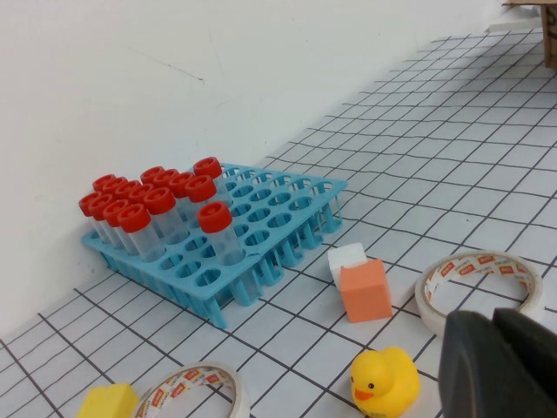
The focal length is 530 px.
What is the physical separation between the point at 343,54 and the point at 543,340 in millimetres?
846

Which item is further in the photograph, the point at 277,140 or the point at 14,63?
the point at 277,140

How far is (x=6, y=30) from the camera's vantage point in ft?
1.781

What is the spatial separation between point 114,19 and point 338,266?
0.395 m

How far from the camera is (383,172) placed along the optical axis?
0.639 m

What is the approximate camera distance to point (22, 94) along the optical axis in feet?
1.853

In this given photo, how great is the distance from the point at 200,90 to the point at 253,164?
14.1cm

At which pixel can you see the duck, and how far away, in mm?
[383,383], 334 mm

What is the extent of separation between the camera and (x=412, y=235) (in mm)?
510

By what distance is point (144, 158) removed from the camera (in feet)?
2.214

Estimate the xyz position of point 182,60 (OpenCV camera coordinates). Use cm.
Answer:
(-12.7, -19.7, 68.5)

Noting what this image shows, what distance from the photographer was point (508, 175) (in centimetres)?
55.3

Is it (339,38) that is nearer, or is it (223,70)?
(223,70)

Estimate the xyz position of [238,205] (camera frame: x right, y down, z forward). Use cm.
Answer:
(-4.5, -0.9, 57.1)

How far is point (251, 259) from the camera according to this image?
0.474 m

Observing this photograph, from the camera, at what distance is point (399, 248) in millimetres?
499

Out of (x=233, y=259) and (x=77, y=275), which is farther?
(x=77, y=275)

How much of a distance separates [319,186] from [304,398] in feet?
0.774
